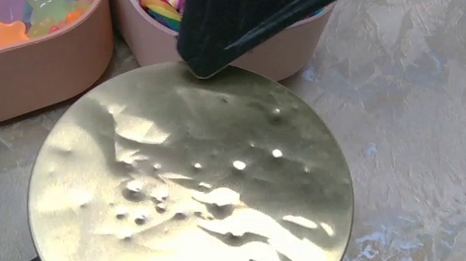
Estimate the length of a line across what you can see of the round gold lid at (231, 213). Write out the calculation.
Real span ~ 7.7 cm
Edges: (29, 198), (350, 223)
Span in the image = sqrt((350 - 29)**2 + (223 - 198)**2) = 322 px
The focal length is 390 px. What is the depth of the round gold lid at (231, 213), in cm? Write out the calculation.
Depth = focal length * real span / span in the image = 390 * 7.7 / 322 = 9.3 cm
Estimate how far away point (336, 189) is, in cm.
9.7
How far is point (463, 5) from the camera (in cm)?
25.1
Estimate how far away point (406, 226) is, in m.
0.171
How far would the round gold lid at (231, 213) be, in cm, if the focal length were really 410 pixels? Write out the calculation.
Depth = focal length * real span / span in the image = 410 * 7.7 / 322 = 9.8 cm
